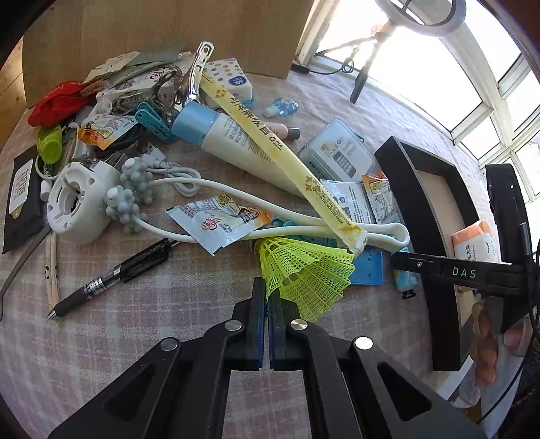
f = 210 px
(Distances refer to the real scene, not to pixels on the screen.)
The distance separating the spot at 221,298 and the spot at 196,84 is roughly 193 mm.
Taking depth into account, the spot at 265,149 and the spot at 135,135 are 120 mm apart.
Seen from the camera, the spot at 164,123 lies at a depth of 157 mm.
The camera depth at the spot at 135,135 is 147 mm.
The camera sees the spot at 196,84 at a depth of 155 mm.
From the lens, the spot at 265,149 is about 147 mm away.
